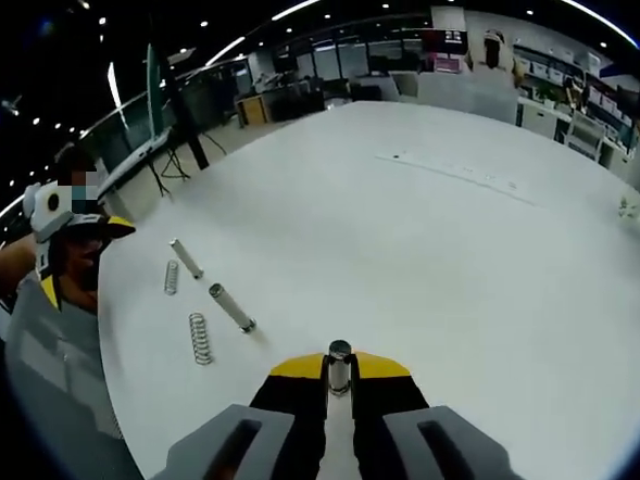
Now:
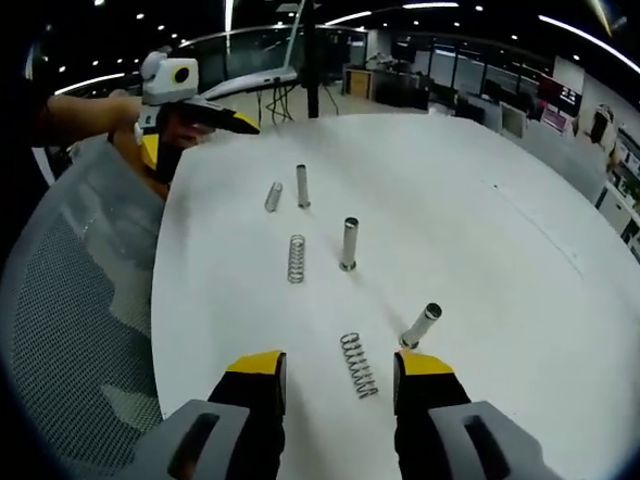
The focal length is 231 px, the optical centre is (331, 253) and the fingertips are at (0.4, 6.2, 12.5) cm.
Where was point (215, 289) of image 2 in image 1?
[147, 391]
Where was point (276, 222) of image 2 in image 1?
[178, 303]
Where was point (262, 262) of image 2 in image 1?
[175, 352]
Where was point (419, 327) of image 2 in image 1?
[330, 374]
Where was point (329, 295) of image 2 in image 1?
[237, 365]
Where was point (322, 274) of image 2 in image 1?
[227, 345]
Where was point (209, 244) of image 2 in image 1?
[134, 350]
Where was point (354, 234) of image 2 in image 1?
[229, 298]
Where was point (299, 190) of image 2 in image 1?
[186, 264]
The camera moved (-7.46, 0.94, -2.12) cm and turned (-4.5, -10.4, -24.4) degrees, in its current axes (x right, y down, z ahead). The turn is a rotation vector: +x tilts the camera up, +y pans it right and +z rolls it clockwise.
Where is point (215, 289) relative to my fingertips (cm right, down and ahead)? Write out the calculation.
Match in image 1: (147, 391)
Lens distortion: too large to triangulate
Depth by eye ~ 20.8 cm
Right of the camera ~ -11.6 cm
Down from the camera ~ 3.6 cm
From the fingertips = (right, down, depth) - fingertips = (-11.6, 3.6, 20.8) - (0.4, 6.2, 12.5) = (-12.0, -2.6, 8.3) cm
Would the fingertips close on that exact spot? no
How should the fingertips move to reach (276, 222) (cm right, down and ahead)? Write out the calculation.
Match in image 1: (178, 303)
Lens distortion: too large to triangulate
Depth by eye ~ 27.7 cm
Right of the camera ~ -6.8 cm
Down from the camera ~ -3.9 cm
From the fingertips = (right, down, depth) - fingertips = (-6.8, -3.9, 27.7) - (0.4, 6.2, 12.5) = (-7.2, -10.1, 15.2) cm
Would the fingertips close on that exact spot? no
